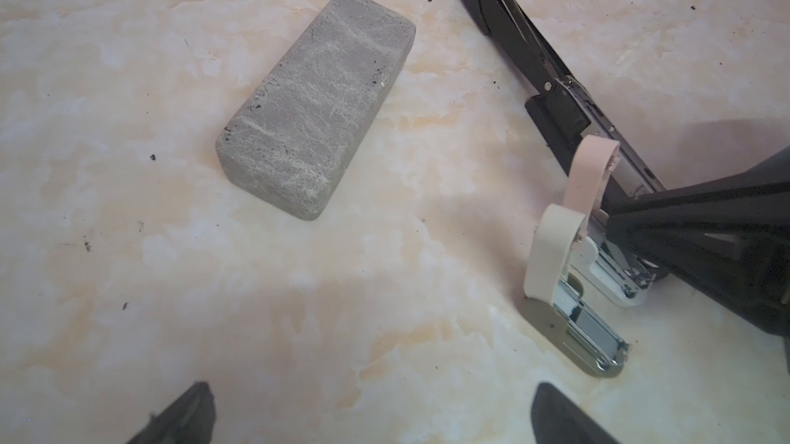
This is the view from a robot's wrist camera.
Question: The grey speckled stone-like block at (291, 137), relative to the gripper: left side or right side?
Answer: left

Question: you need to point at the grey speckled stone-like block - up or down in your camera picture?
Answer: up

Question: How far forward along the gripper's axis does the grey speckled stone-like block sit relative to the gripper's fingertips, in meters? Round it. Number only.
Answer: 0.12

